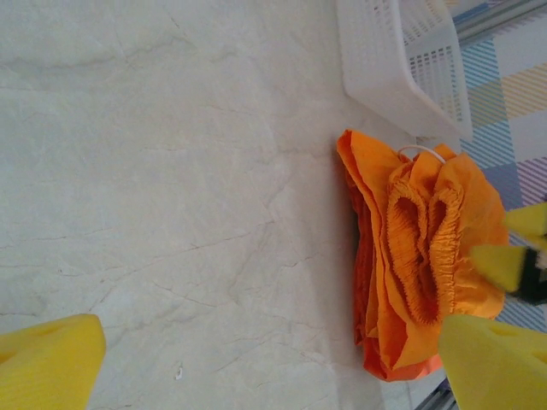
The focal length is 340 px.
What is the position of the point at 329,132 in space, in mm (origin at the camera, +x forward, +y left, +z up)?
(450, -82, 98)

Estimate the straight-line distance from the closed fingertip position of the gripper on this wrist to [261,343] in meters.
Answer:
0.228

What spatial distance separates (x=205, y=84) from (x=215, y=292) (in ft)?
0.599

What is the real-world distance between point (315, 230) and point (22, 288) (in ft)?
0.930

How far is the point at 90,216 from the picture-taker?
212 millimetres

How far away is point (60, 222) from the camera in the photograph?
7.84 inches

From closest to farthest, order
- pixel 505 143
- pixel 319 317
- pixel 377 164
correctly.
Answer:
pixel 319 317
pixel 377 164
pixel 505 143

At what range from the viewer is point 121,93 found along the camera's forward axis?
0.790 ft

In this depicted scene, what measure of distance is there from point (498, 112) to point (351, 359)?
1.902 feet

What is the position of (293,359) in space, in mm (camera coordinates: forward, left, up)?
(331, -25, -152)

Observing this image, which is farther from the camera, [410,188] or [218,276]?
[410,188]

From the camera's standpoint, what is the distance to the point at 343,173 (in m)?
0.460

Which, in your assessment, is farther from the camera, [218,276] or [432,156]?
[432,156]

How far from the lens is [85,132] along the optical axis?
0.716 feet

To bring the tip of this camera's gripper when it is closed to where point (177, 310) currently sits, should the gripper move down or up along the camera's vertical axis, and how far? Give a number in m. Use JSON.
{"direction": "down", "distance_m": 0.042}

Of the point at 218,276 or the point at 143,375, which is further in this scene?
the point at 218,276

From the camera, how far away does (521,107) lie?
0.640m

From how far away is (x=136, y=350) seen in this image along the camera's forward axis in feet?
0.723

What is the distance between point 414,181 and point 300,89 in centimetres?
17.6

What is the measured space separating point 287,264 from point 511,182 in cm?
54.8

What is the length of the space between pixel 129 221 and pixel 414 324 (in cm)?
32.8

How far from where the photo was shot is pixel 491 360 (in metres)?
0.074

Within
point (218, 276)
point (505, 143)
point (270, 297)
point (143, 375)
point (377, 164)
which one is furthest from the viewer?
point (505, 143)

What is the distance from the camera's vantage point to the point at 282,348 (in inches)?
12.64

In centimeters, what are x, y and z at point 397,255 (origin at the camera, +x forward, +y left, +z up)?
(38.7, -14.8, -5.7)

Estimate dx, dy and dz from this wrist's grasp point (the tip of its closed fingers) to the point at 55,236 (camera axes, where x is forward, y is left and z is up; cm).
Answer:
(10.4, 12.6, 1.7)

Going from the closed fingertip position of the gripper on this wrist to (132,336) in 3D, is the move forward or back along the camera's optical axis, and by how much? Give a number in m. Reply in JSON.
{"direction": "forward", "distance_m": 0.127}
